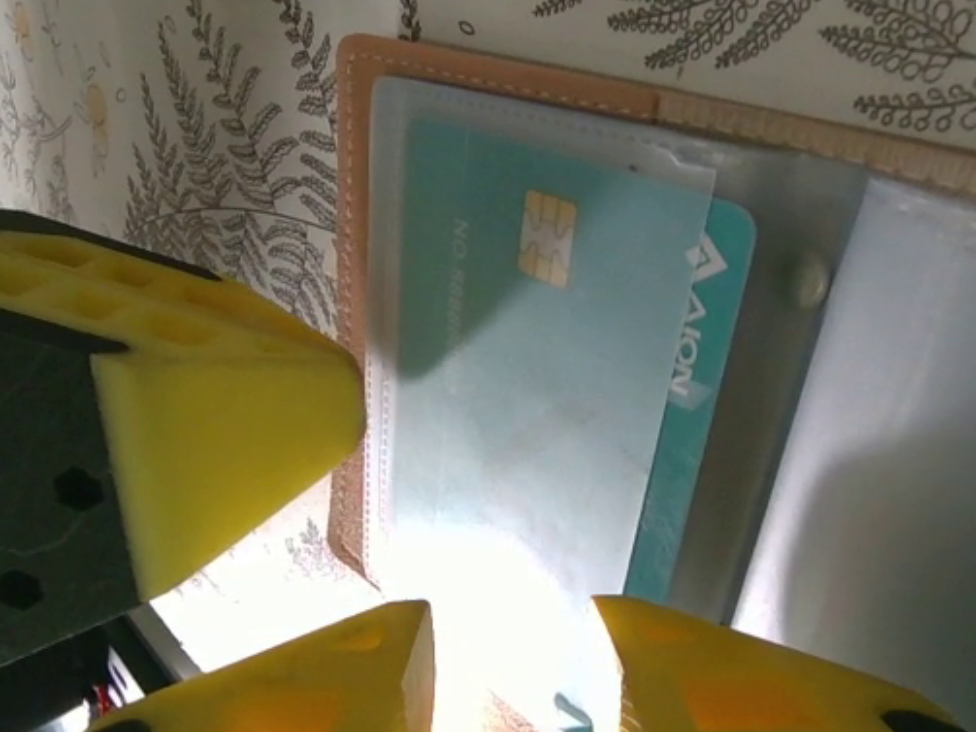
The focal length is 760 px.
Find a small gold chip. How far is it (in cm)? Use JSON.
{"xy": [550, 241], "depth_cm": 9.4}
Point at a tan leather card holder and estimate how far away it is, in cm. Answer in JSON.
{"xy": [934, 443], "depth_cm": 7.2}
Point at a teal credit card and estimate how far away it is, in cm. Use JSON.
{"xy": [546, 375], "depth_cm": 10.0}
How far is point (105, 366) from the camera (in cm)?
9.2
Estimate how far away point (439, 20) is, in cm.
11.3
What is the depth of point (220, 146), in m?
0.169
